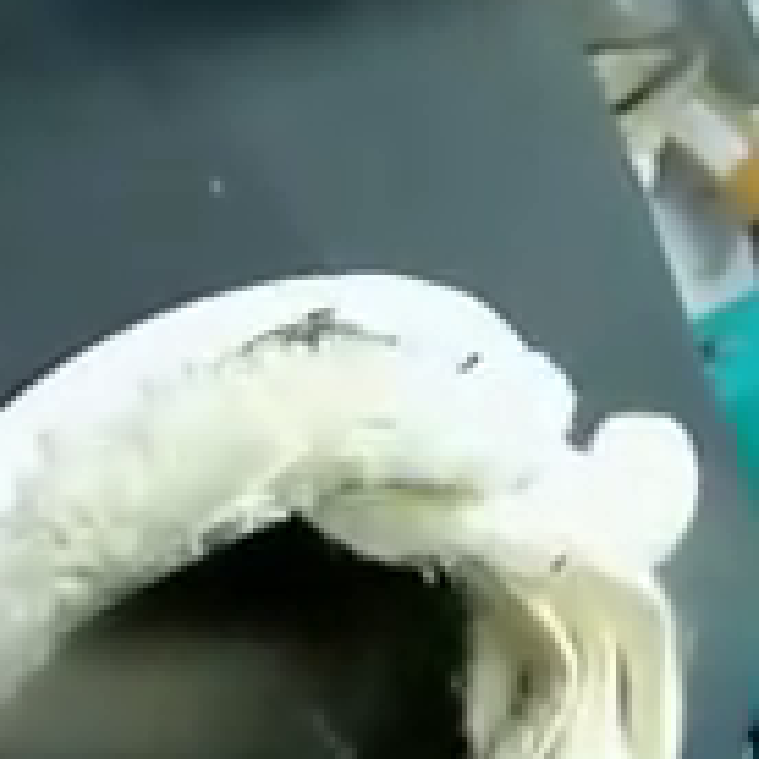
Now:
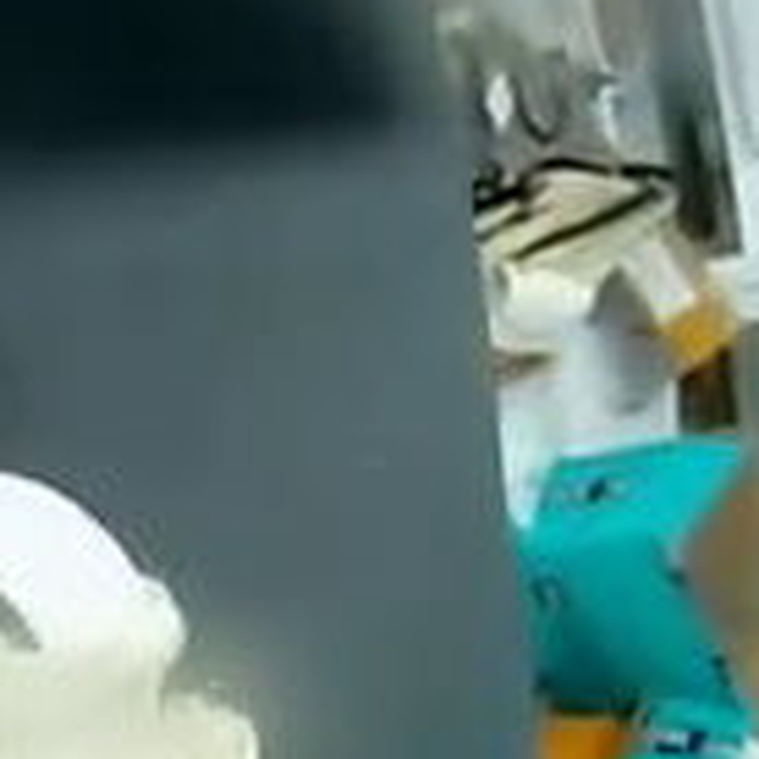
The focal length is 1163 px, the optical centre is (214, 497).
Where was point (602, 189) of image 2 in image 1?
[636, 63]
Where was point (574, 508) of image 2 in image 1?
hidden
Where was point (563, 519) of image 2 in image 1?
hidden
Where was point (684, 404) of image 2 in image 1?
out of view
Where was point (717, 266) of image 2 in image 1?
out of view
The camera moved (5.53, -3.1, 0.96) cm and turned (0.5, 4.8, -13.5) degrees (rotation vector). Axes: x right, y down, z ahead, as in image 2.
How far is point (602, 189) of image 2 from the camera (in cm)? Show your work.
In image 1: (636, 63)
Lens distortion: too large to triangulate
Depth ≈ 157.0 cm
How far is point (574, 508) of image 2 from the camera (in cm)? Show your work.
In image 1: hidden, so can't triangulate
Depth ≈ 170.6 cm
